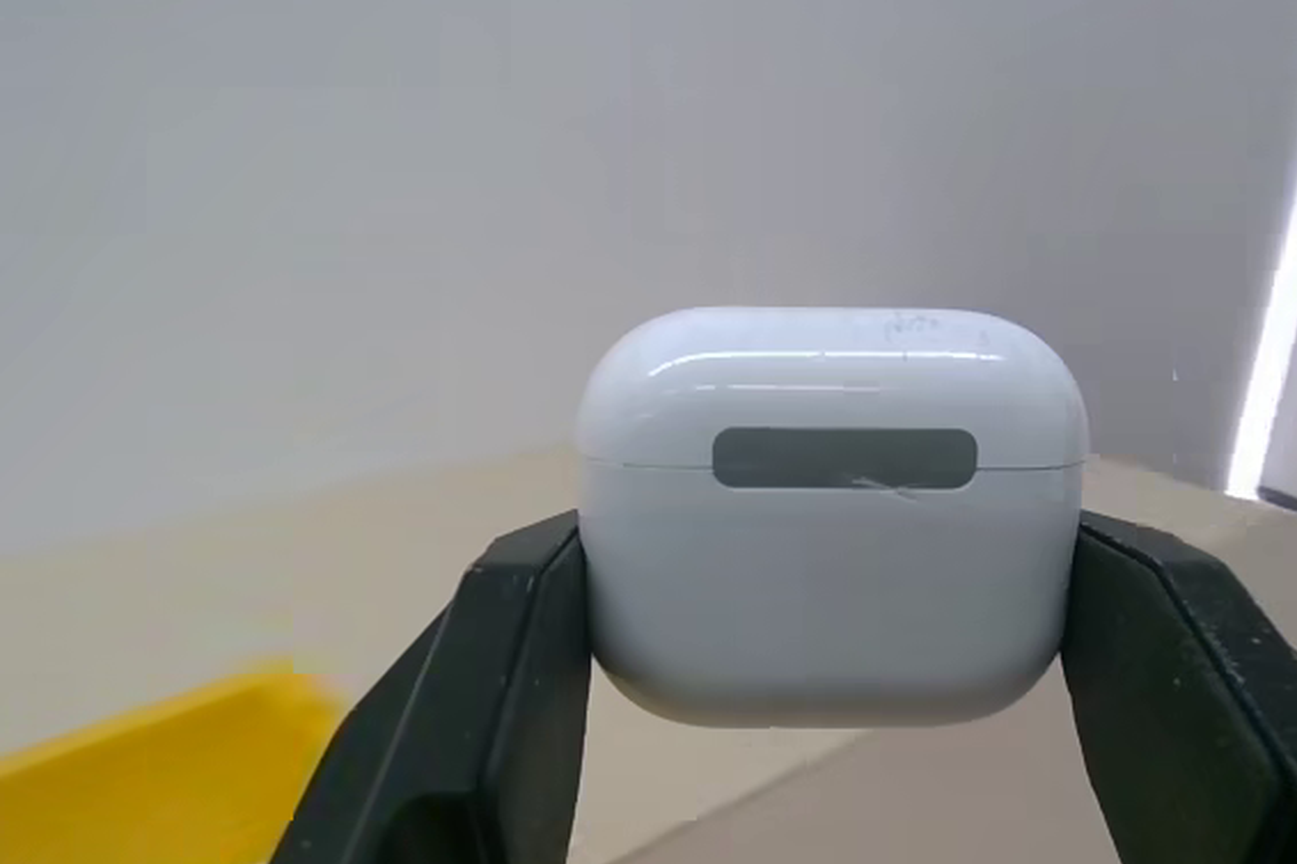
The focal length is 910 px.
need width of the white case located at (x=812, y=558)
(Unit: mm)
It's about 47 millimeters across.
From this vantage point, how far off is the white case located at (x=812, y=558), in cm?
8.5 centimeters, roughly.
